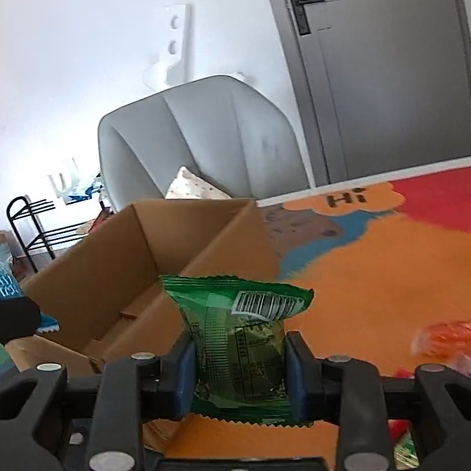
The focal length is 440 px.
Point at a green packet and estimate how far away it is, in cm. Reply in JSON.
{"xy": [233, 317], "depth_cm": 12.7}
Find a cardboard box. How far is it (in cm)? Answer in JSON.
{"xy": [104, 293], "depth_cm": 42.2}
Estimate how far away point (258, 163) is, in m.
1.050
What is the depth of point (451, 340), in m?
0.274
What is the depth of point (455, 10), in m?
1.637
